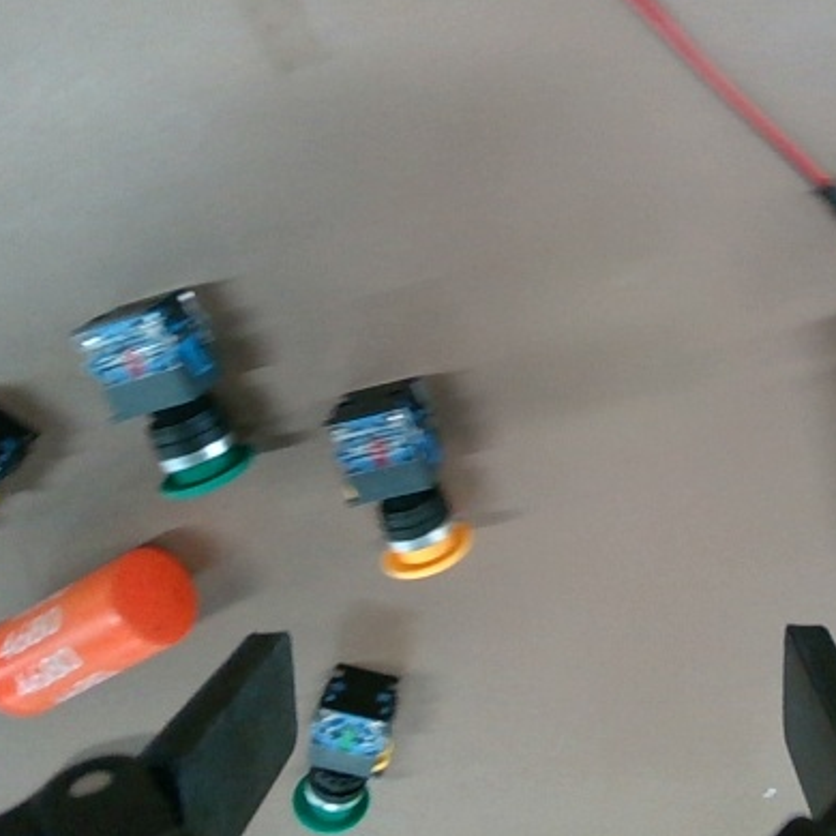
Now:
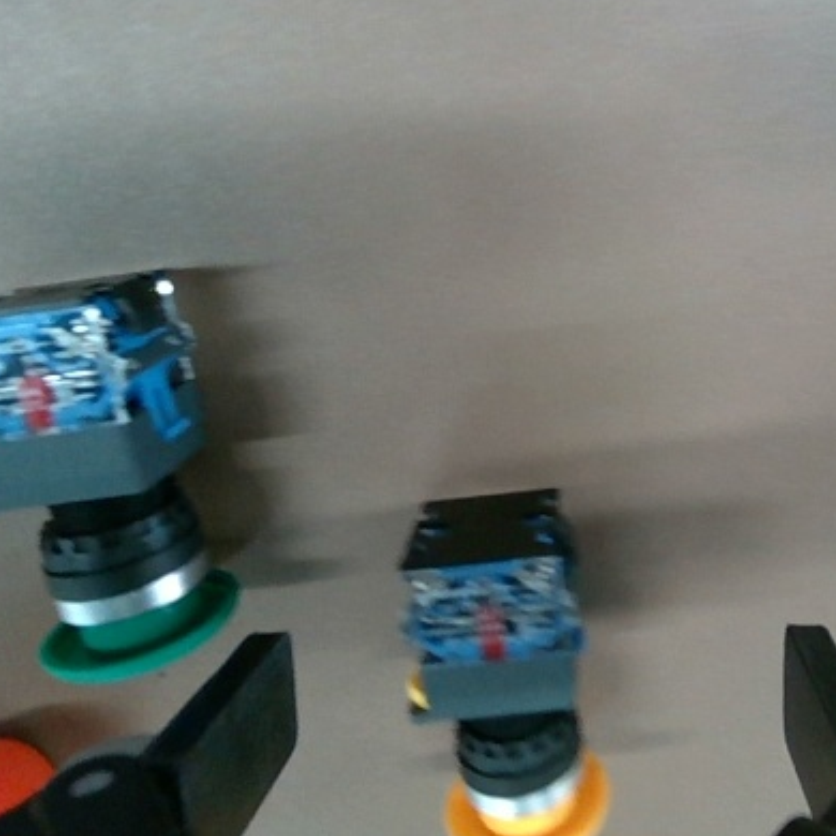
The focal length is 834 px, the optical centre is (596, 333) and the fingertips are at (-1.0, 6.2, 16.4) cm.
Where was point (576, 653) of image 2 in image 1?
[429, 460]
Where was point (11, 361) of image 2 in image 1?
[118, 344]
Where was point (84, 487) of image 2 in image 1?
[164, 402]
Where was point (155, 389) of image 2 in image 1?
[188, 350]
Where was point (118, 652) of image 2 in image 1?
[195, 482]
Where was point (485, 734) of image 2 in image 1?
[392, 508]
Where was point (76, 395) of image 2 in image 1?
[151, 357]
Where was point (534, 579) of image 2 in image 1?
[397, 421]
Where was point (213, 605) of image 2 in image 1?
[239, 459]
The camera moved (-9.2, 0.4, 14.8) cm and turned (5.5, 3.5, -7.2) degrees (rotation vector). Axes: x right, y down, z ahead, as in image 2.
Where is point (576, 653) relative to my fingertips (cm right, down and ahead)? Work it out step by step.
In image 1: (429, 460)
Lens distortion: small
Without the rotation = (429, 460) rotated by (-5.5, -3.5, 7.2) degrees = (351, 520)
Disparity in x = 351 - 576 = -225 px
Pixels from centre = 351 - 596 = -245 px
Depth = (focal length * move right - pixels from centre * move ahead) / disparity = (834 * (-9.2) - (-245) * 14.8) / (-225) = (-7672.8 - (-3626)) / (-225) = -4046.8 / (-225) = 18.0 cm
Right of the camera = (x - centre x) * depth / focal length = (576 - 596) * 18.0 / 834 = -0.4 cm
Down from the camera = (y - centre y) * depth / focal length = (653 - 333) * 18.0 / 834 = 6.9 cm
Offset = (right, down, depth) - fingertips = (-0.4, 6.9, 18.0) - (-1.0, 6.2, 16.4) = (0.6, 0.7, 1.6) cm
Between the fingers? no
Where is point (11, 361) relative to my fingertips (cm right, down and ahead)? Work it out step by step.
In image 1: (118, 344)
Lens distortion: small
Without the rotation = (118, 344) rotated by (-5.5, -3.5, 7.2) degrees = (44, 360)
Disparity in x = 44 - 11 = 33 px
Pixels from centre = 44 - 596 = -552 px
Depth = (focal length * move right - pixels from centre * move ahead) / disparity = (834 * (-9.2) - (-552) * 14.8) / 33 = (-7672.8 - (-8169.6)) / 33 = 496.8 / 33 = 15.1 cm
Right of the camera = (x - centre x) * depth / focal length = (11 - 596) * 15.1 / 834 = -10.6 cm
Down from the camera = (y - centre y) * depth / focal length = (361 - 333) * 15.1 / 834 = 0.5 cm
Offset = (right, down, depth) - fingertips = (-10.6, 0.5, 15.1) - (-1.0, 6.2, 16.4) = (-9.6, -5.7, -1.3) cm
Between the fingers? no
